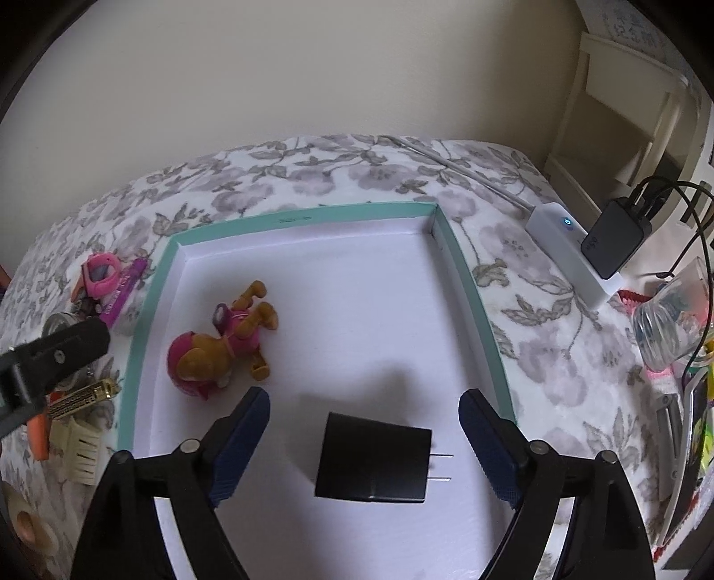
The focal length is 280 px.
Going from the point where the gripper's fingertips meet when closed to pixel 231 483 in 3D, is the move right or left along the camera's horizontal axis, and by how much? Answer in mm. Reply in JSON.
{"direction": "left", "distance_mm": 41}

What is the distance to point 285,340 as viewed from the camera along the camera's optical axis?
0.568 feet

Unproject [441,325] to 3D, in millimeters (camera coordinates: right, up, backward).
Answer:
(54, -7, -179)

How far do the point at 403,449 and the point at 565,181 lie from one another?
47.6 centimetres

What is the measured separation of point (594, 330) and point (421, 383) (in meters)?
0.171

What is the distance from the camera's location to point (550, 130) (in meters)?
0.319

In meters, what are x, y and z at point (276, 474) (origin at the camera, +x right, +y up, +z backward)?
(-0.048, -0.089, -0.130)

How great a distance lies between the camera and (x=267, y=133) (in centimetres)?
33.5

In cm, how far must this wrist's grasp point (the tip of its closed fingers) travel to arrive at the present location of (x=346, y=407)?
3.0

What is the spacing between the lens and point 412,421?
0.147 m

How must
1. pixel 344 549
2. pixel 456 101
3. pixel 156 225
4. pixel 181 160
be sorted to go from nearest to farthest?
1. pixel 344 549
2. pixel 156 225
3. pixel 456 101
4. pixel 181 160

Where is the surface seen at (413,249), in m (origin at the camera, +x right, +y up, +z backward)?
(0.041, 0.052, -0.215)

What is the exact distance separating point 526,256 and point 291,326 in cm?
21.1

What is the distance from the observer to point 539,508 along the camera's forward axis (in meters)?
0.043

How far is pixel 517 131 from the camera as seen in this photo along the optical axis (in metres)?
0.335

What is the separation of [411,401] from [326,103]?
1.304ft

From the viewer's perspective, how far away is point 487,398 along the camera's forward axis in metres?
0.147

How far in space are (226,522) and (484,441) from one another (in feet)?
0.485

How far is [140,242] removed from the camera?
23.7 centimetres

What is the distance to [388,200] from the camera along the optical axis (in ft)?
0.831

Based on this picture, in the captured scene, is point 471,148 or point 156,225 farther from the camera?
point 471,148

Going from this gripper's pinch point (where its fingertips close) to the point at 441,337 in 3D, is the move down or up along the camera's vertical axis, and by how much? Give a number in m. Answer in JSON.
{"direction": "up", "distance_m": 0.022}

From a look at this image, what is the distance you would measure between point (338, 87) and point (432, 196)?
0.757 ft

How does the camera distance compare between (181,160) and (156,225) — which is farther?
(181,160)

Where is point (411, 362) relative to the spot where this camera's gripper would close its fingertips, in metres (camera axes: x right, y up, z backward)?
(0.030, 0.007, -0.037)

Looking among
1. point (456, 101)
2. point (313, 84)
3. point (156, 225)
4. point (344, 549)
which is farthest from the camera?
point (456, 101)

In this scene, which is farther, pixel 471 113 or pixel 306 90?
pixel 471 113
